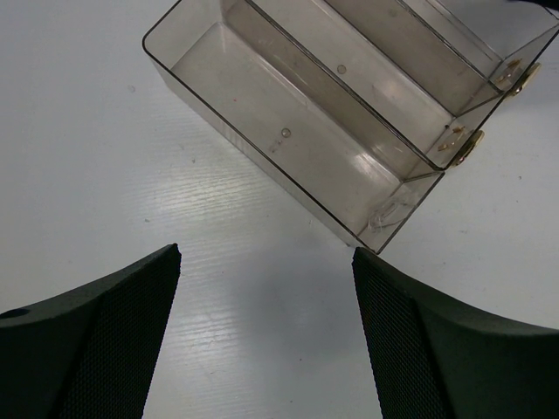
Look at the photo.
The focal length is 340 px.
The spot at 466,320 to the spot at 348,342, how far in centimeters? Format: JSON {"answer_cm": 25.1}
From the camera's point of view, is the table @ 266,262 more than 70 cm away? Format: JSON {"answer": false}
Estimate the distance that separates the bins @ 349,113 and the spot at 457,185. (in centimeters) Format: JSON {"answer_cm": 12.6}
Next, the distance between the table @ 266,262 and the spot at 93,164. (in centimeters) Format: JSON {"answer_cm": 17.3}
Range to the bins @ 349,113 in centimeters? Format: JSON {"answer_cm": 28.5}
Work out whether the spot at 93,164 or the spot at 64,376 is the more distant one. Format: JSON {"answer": "spot at 93,164"}
